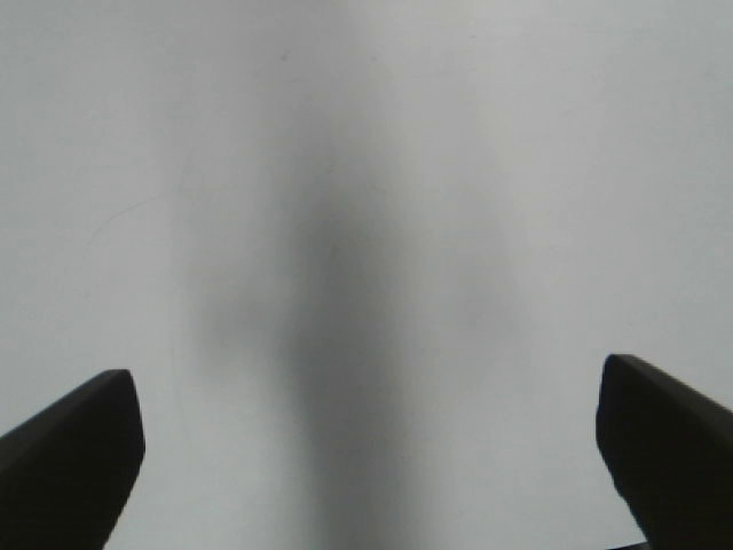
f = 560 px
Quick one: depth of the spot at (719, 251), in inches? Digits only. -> 13.2
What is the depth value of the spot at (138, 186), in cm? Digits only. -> 29.8
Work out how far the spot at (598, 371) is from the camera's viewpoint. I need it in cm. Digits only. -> 32.3
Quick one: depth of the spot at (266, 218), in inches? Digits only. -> 12.0
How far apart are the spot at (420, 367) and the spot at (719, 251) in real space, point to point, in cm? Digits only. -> 19.0
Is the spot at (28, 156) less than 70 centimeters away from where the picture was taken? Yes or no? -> yes
